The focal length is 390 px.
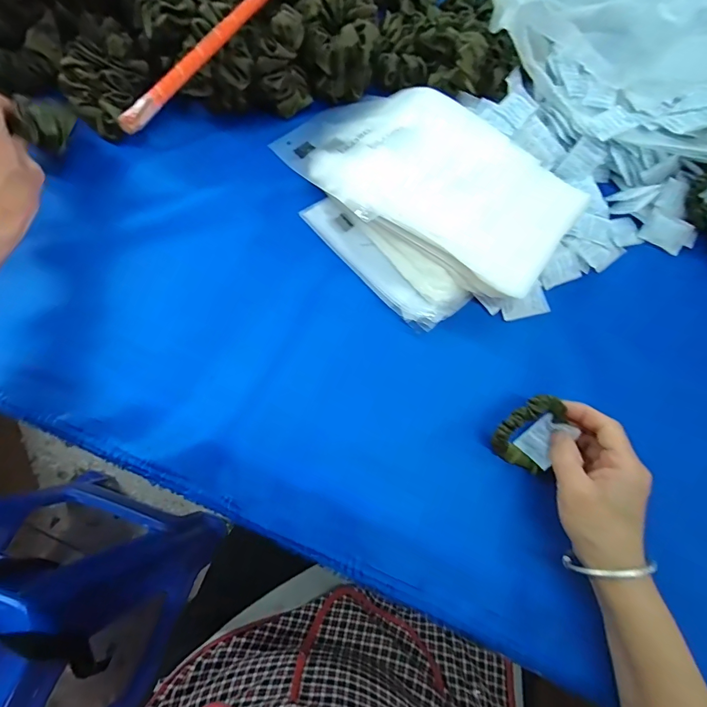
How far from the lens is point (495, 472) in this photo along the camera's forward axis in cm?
34.5

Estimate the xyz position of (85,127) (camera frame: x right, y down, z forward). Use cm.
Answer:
(-28.2, -23.8, 41.0)

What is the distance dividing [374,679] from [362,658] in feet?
0.112

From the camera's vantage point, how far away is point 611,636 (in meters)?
0.299

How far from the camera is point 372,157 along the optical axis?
1.280 feet

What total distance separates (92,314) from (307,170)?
25.8cm

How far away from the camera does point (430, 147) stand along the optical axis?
1.284 feet

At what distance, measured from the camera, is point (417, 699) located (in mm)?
377

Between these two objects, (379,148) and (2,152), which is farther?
(379,148)

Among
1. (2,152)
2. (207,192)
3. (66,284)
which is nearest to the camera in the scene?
(2,152)

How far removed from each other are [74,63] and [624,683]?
2.397ft

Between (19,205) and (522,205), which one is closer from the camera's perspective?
(19,205)

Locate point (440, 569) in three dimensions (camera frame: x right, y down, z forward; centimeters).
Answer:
(7.2, 17.8, 32.1)

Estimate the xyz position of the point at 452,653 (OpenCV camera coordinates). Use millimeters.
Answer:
(107, 326, 423)

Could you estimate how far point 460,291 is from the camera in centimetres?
37.1

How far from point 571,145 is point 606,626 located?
463mm

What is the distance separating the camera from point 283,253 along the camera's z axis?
1.315 ft

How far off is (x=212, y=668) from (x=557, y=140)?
0.643m

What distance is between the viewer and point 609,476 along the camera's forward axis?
28.8cm

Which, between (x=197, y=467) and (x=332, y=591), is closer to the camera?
(x=197, y=467)

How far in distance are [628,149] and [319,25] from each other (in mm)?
363

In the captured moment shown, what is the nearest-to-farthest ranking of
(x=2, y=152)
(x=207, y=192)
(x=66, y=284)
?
(x=2, y=152)
(x=66, y=284)
(x=207, y=192)

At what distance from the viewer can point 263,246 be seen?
1.320ft
